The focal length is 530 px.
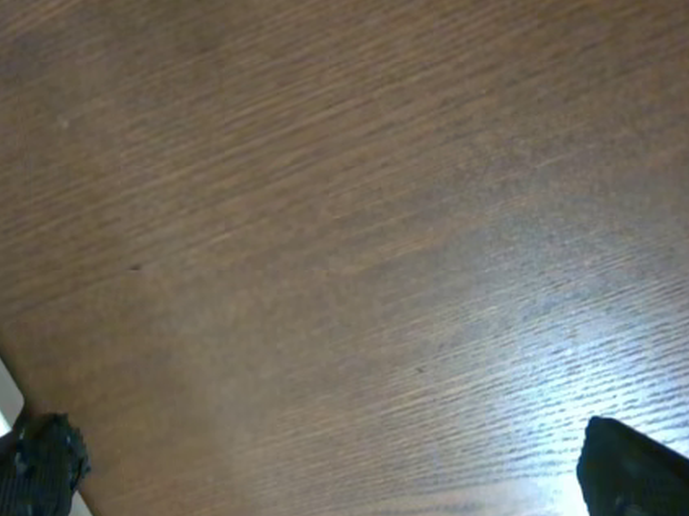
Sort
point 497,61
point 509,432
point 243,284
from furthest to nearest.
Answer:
point 509,432 > point 243,284 > point 497,61

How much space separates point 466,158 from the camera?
0.22 metres

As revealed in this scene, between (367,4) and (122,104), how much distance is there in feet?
0.34

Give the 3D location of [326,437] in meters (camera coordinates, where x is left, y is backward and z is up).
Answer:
(0.009, -0.248, -0.084)

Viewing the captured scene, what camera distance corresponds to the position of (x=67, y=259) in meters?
0.23

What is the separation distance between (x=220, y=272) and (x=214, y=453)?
0.09 meters

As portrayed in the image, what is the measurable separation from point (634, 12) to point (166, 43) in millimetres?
181

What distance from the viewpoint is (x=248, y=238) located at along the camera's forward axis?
0.22 meters

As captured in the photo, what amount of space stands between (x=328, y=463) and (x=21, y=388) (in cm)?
14.7

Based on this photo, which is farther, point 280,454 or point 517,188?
point 280,454

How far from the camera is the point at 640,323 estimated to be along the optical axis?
0.24 m

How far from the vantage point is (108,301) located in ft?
0.76

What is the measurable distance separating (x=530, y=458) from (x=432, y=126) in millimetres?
161

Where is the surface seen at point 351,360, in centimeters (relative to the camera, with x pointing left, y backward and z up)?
(-0.3, -23.9, -4.6)

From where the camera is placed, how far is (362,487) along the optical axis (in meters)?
0.26

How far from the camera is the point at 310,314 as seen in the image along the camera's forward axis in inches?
9.16

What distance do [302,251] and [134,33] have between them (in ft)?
0.36

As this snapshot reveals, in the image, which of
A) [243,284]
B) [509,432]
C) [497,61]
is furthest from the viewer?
[509,432]

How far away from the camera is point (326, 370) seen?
0.24 metres

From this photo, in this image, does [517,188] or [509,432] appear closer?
[517,188]

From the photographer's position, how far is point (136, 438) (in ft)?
0.81

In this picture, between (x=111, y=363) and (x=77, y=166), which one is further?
(x=111, y=363)

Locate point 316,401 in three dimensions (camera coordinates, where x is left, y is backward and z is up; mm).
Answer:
(13, -243, -66)
